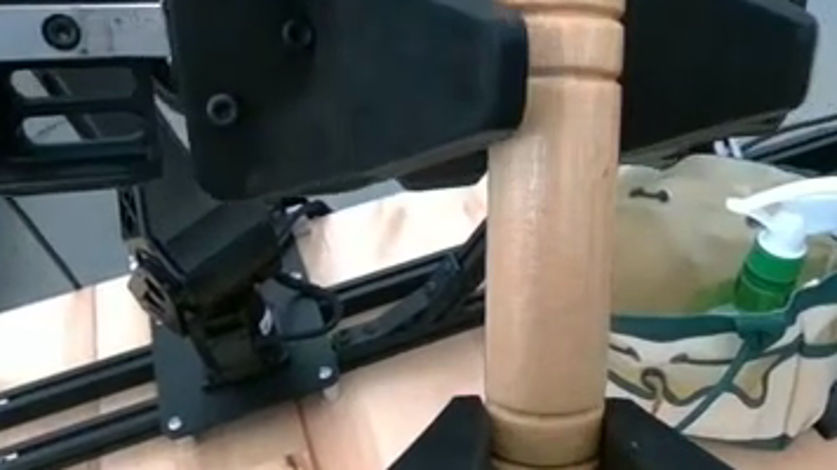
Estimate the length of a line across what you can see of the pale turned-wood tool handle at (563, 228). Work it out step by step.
Real size ~ 1.6 cm
Endpoints: (490, 225), (612, 231)
Size in pixels = sqrt((612 - 490)**2 + (231 - 225)**2) = 122 px
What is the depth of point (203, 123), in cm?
13.2
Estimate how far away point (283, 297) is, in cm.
58.5
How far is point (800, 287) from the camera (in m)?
0.415
